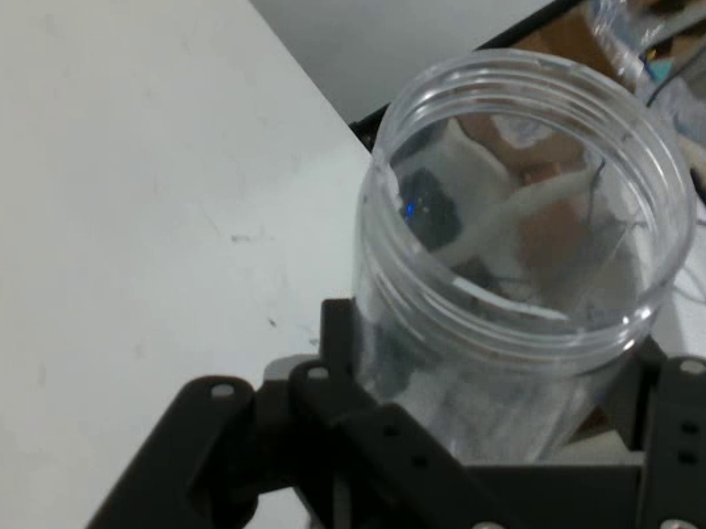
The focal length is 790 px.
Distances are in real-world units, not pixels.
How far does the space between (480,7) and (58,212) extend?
0.788m

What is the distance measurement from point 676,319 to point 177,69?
1.781 ft

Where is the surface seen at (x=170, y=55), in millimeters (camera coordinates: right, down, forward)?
(-147, -169, 639)

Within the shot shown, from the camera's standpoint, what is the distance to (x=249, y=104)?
70.0cm

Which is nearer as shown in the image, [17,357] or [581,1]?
[17,357]

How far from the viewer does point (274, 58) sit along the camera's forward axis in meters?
0.765

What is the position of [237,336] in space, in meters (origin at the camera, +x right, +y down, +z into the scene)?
(-0.083, 0.052, 0.571)

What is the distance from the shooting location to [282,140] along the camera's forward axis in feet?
2.360

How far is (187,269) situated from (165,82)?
162 millimetres

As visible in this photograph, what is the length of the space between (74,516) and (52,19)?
0.335m

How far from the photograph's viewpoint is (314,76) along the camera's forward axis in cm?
122.6

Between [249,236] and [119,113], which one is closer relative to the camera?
[119,113]

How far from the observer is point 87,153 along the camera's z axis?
1.729 feet

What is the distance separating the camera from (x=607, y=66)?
1.244 m

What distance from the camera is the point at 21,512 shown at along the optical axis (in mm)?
401

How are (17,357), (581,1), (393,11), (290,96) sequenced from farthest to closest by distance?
(393,11), (581,1), (290,96), (17,357)

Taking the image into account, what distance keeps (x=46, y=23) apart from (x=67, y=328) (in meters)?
0.223

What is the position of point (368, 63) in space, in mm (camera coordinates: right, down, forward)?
(23, -304, 1197)

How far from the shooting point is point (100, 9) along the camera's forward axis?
1.948 ft

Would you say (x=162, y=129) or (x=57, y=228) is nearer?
(x=57, y=228)

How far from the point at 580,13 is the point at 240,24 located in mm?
654

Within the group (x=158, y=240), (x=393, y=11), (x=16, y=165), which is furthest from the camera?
(x=393, y=11)

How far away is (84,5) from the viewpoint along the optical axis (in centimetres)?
58.1
